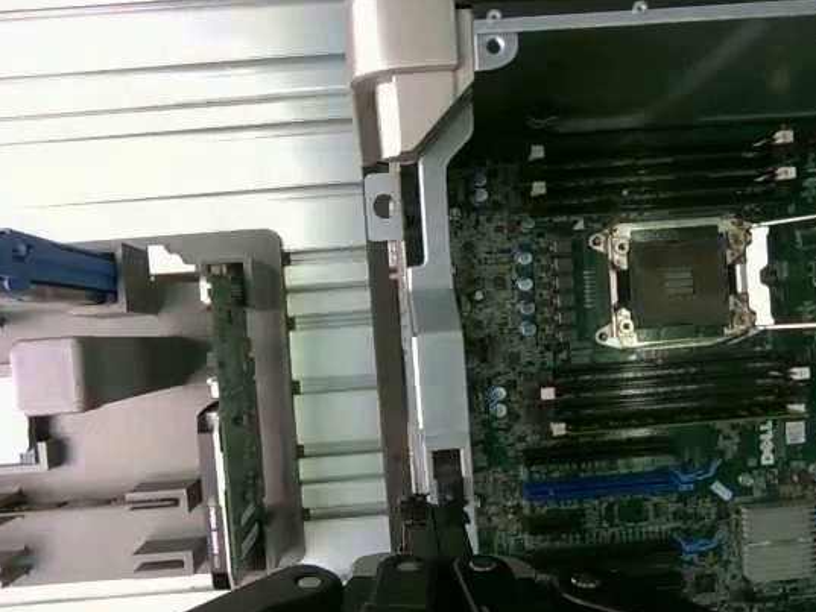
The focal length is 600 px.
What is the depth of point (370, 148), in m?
0.284
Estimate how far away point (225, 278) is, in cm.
30.1
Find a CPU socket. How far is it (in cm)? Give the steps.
Pixel: (676, 275)
Opposite edges: (609, 287), (743, 278)
Apparent size = sqrt((743 - 609)**2 + (287 - 278)**2) = 134 px
Physical size ~ 7.9 cm
Depth = focal length * physical size / apparent size = 600 * 7.9 / 134 = 35.4 cm
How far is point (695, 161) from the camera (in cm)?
35.0
